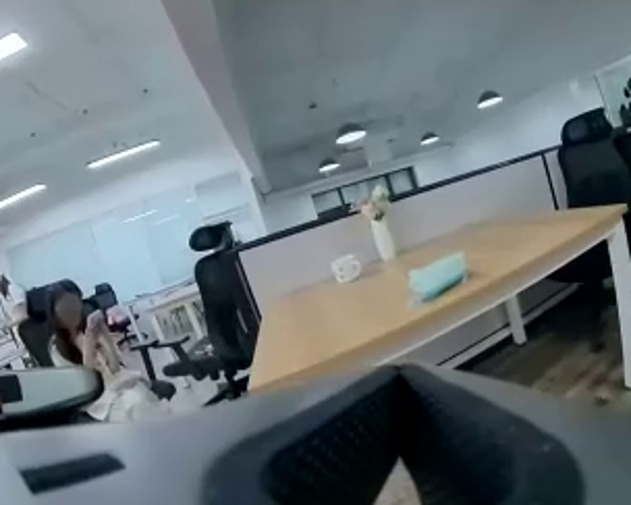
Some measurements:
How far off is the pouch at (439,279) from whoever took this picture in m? 0.70 metres.
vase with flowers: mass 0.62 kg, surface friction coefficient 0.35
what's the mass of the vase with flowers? the vase with flowers has a mass of 0.62 kg.
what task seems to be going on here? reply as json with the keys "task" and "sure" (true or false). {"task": "possibly approaching a table to pick up or move something on it", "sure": false}
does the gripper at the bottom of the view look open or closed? mostly closed, tips together
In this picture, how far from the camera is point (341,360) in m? 0.62 metres.
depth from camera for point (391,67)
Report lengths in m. 4.61 metres.
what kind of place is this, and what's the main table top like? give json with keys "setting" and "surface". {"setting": "open-plan office", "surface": "light wood-look table top"}
